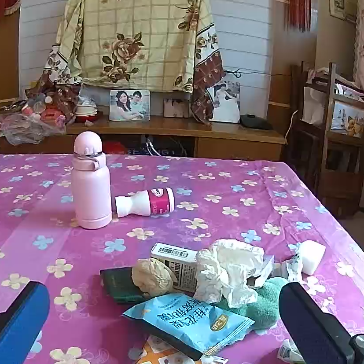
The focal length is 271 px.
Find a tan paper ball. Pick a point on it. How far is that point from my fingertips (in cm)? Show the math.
Where the fingertips would meet: at (161, 277), depth ≈ 13.1 cm
Tan paper ball: at (152, 276), depth ≈ 30.4 cm
Ahead = object depth - fingertip depth = 30.4 - 13.1 = 17.3 cm
Right of the fingertips ≈ -1.1 cm
Down from the fingertips ≈ 4.5 cm
Distance = sqrt(ahead^2 + right^2 + down^2) = sqrt(17.3^2 + (-1.1)^2 + 4.5^2) = 17.9 cm
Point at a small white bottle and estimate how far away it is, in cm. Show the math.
Position in the image: (147, 202)
Edges: (114, 207), (174, 200)
Size in the image = sqrt((174 - 114)^2 + (207 - 200)^2) = 60 px
Physical size ≈ 11.3 cm
Depth = focal length * physical size / size in the image = 271 * 11.3 / 60 = 51.0 cm
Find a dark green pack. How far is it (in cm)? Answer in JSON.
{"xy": [118, 285], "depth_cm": 32.5}
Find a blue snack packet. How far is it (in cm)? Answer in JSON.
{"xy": [189, 323], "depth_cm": 25.7}
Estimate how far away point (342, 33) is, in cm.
136.8
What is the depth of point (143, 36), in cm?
138.3
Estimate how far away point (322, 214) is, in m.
0.56
